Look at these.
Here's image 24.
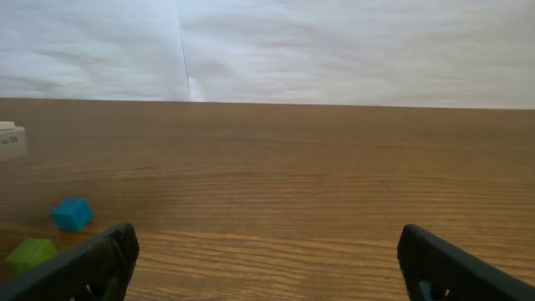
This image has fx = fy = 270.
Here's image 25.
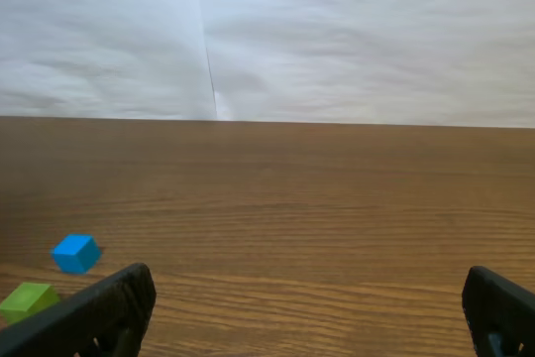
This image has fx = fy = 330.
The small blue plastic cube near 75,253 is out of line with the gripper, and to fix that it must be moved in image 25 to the right.
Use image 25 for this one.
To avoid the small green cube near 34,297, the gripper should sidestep right.
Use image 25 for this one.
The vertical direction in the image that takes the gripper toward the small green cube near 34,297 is down.
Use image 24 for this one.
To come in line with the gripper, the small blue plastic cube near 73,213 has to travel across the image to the right.
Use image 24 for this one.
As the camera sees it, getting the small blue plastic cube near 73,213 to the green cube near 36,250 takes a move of 0.1 cm left, 2.5 cm down and 4.8 cm back.
